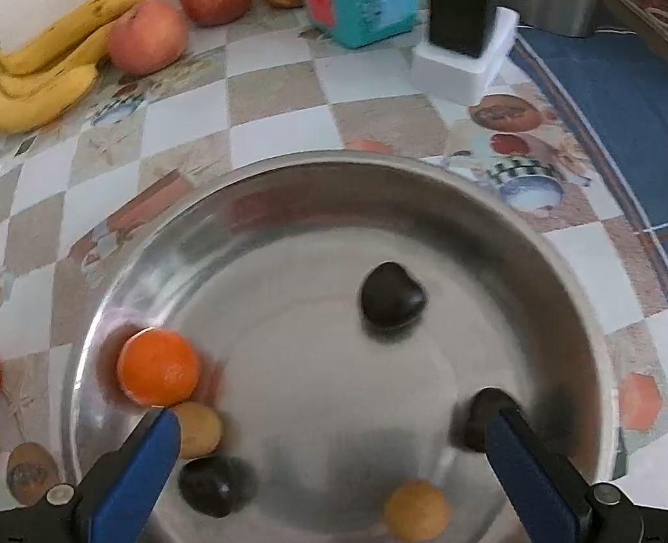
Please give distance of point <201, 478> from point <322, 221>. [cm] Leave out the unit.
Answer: 13.2
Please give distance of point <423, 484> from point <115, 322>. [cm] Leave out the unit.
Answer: 15.6
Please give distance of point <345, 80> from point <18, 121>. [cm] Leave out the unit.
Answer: 31.5
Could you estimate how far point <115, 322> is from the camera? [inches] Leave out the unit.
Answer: 6.7
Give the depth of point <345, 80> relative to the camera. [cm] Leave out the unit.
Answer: 26.1
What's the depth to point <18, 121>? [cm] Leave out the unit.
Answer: 28.1
